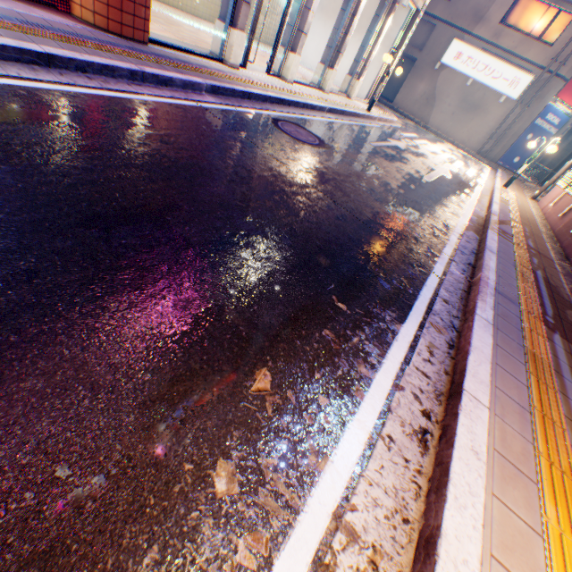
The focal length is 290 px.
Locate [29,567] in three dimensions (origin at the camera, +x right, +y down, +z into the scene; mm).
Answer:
(-924, 1014, 1032)

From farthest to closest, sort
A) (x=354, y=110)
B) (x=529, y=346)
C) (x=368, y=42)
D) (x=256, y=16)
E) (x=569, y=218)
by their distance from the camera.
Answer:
(x=368, y=42), (x=354, y=110), (x=569, y=218), (x=256, y=16), (x=529, y=346)

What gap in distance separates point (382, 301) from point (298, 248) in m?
1.09

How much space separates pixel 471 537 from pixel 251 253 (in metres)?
2.49

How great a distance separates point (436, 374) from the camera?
2602 millimetres

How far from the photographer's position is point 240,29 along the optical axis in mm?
7512

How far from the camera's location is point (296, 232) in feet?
11.3

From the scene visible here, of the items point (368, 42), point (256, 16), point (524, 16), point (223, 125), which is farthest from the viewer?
point (524, 16)

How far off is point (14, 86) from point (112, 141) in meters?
1.31

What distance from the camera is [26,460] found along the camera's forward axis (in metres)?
1.22

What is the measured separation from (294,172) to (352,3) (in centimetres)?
1035

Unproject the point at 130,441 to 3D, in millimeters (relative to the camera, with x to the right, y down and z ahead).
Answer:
(-765, 760, 1402)

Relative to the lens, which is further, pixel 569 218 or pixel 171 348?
pixel 569 218

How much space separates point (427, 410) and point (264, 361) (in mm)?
1367

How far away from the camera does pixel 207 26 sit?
1293 centimetres

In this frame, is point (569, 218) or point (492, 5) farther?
point (492, 5)

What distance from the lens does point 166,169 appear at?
10.9 ft

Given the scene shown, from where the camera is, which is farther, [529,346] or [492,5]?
[492,5]

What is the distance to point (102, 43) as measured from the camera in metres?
5.01

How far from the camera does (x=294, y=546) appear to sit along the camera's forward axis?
4.48ft

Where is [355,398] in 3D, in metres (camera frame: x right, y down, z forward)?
(0.51, 0.82, 2.10)

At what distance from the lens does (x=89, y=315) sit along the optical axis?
176cm

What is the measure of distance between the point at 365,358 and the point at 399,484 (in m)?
0.90
